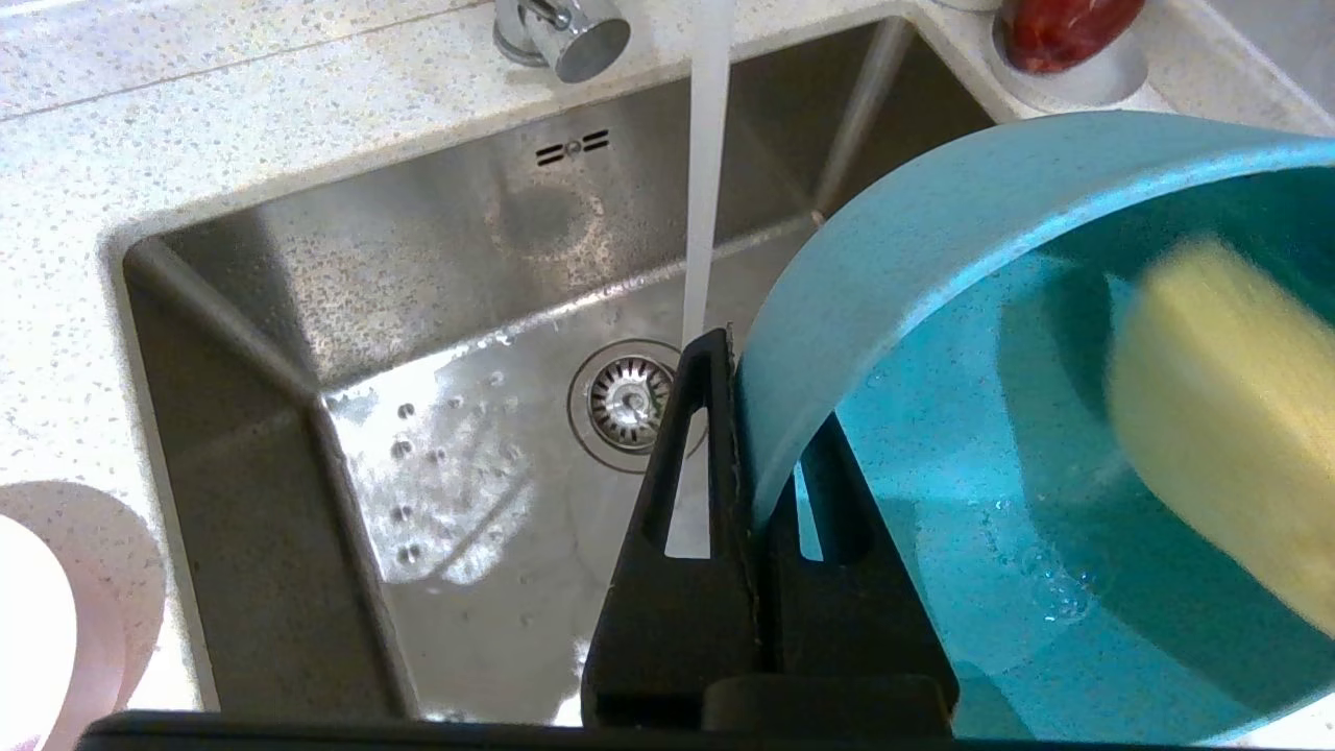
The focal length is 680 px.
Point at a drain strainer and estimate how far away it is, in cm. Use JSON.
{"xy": [623, 379], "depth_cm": 57.5}
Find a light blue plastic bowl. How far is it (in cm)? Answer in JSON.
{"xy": [1059, 645], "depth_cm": 16.4}
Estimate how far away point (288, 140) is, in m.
0.379
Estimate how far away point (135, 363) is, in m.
0.318
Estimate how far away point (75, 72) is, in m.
0.378
